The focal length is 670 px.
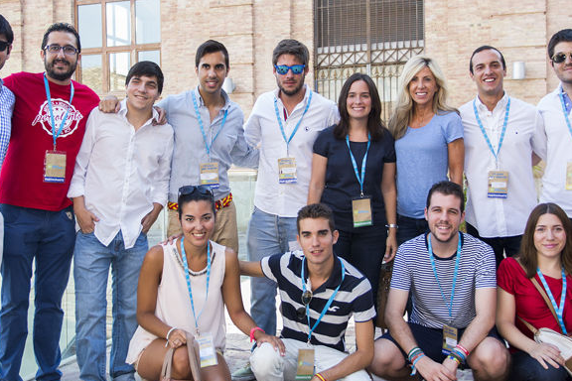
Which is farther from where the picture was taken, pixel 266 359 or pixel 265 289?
pixel 265 289

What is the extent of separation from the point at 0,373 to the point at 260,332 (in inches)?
68.0

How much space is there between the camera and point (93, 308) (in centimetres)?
408

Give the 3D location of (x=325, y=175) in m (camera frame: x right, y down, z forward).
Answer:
(0.26, -0.10, 4.43)

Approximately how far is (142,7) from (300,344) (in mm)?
13645

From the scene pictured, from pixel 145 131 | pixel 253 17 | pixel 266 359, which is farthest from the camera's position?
pixel 253 17

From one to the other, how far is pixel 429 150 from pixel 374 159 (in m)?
0.36

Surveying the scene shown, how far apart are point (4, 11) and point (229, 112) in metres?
14.1

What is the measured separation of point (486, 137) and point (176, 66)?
38.6 ft

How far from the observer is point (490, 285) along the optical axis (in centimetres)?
378

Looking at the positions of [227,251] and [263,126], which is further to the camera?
[263,126]

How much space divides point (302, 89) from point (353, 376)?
2.06 metres

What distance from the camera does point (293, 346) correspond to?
12.5ft

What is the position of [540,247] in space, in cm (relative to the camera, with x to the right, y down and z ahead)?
(141, 32, 371)

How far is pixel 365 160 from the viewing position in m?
4.31

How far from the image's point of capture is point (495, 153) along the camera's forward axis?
4325mm

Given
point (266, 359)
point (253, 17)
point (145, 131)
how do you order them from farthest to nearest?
1. point (253, 17)
2. point (145, 131)
3. point (266, 359)

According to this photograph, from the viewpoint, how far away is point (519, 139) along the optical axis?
14.2 ft

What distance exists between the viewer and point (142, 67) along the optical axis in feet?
13.8

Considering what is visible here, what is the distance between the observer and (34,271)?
179 inches

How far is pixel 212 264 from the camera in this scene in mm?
3920

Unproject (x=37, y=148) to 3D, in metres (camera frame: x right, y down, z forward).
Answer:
(-1.51, -0.26, 4.03)

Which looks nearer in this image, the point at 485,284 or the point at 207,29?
the point at 485,284
